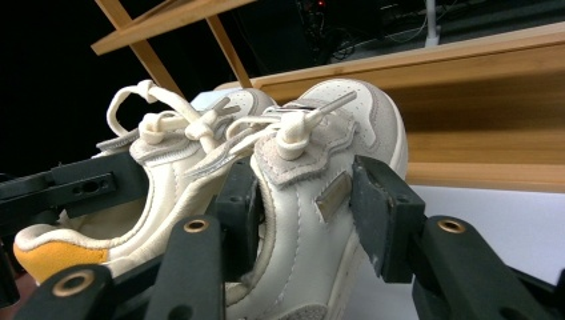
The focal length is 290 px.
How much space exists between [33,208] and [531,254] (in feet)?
0.876

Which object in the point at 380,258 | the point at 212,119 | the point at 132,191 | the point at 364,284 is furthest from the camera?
the point at 364,284

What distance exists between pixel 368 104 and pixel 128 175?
0.117m

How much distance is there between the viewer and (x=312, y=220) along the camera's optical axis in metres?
0.088

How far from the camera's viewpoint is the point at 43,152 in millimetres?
973

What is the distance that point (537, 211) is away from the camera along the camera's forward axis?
0.204m

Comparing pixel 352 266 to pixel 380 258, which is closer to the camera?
pixel 380 258

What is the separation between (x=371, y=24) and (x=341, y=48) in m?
0.244

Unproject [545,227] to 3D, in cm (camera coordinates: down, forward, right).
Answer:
(4.5, 19.6, 18.0)

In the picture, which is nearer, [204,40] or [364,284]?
[364,284]

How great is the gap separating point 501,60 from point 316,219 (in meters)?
0.362

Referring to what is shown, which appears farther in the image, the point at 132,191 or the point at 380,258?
the point at 132,191

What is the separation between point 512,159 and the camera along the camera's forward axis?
0.234 meters

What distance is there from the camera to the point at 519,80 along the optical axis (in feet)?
0.964

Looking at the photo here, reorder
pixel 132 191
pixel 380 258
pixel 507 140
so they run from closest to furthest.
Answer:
1. pixel 380 258
2. pixel 132 191
3. pixel 507 140

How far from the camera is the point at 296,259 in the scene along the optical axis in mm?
84

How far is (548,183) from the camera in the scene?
20.6 cm

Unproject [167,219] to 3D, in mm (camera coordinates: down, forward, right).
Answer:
(22, 109, -43)

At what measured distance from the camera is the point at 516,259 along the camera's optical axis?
0.188 meters

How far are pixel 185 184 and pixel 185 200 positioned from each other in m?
0.012

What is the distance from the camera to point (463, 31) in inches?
63.31

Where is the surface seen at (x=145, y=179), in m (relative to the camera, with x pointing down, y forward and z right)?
(0.008, 0.129, -0.061)
